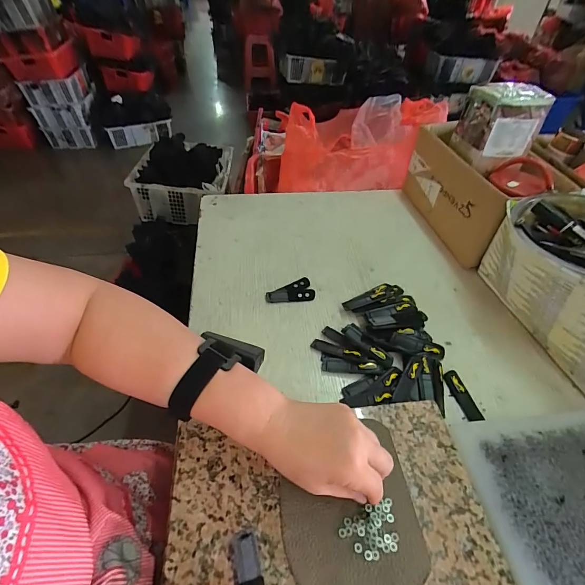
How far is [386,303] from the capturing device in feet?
1.687

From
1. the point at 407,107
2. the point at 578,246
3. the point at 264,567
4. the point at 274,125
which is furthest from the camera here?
the point at 274,125

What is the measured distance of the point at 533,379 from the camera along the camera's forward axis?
0.465m

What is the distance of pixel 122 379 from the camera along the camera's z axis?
296 mm

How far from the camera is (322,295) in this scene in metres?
0.553

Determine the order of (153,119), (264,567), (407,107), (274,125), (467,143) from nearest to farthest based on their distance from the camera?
(264,567), (467,143), (407,107), (274,125), (153,119)

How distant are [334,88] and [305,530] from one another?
2734 mm

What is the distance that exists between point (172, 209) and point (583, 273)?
1.196m

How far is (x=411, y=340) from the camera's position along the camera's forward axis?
47.7 cm

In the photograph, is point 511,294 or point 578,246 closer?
point 578,246

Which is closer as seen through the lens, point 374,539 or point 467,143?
point 374,539

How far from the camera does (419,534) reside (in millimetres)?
307

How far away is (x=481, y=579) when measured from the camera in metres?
0.286

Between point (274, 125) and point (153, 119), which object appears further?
point (153, 119)

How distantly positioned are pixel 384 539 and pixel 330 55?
2630 millimetres

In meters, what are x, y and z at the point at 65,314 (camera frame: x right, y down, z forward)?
(-0.187, 0.018, 0.275)

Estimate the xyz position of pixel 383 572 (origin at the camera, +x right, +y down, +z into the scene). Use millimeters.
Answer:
(77, 238, 285)

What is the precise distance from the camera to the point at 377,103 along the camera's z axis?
99.0 cm

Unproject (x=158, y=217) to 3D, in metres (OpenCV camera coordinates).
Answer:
(-0.511, -0.285, 1.280)

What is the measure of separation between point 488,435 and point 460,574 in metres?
0.136

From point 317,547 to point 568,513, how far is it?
243 mm

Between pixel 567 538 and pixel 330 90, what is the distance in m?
2.740

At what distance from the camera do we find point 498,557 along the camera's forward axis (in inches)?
11.69
